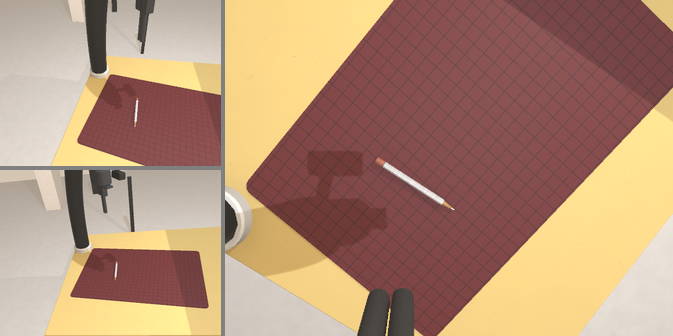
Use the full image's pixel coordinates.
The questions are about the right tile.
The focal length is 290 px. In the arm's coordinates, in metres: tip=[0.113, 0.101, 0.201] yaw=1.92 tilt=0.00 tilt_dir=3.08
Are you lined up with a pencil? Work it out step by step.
Pencil: at (412, 182)
Where the gripper would land: (405, 187)
Gap right in the picture ≈ 0.009 m
Gap up in the picture ≈ 0.007 m
Picture right, in the arm's axes = (cos(yaw), sin(yaw)) = (cos(1.92), sin(1.92)) = (-0.342, 0.940)
Picture up, in the arm's axes = (-sin(yaw), cos(yaw)) = (-0.940, -0.342)
Move = gap right × picture right + gap up × picture up = 0.009 × (-0.342, 0.940) + 0.007 × (-0.940, -0.342) = (-0.010, 0.006) m
Goal = tip + move = (0.113, 0.101) + (-0.010, 0.006) = (0.103, 0.107) m
Length of the move = √((-0.010)² + 0.006²) = 0.012 m
Lined up (within 0.02 m)? 0.012 < 0.02, so yes
